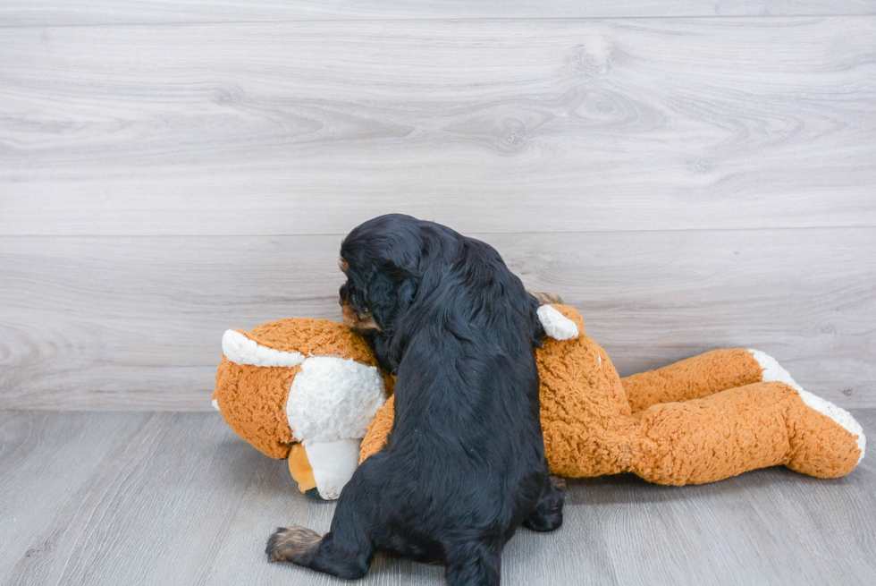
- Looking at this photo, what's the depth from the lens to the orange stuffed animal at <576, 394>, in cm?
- Approximately 79.1 centimeters
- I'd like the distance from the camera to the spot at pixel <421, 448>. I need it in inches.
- Approximately 26.9 inches
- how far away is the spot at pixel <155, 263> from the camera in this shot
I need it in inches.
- Approximately 37.1 inches
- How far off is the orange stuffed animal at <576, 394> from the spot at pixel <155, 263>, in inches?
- Approximately 17.9 inches
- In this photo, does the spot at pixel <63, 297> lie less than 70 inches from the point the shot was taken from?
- Yes
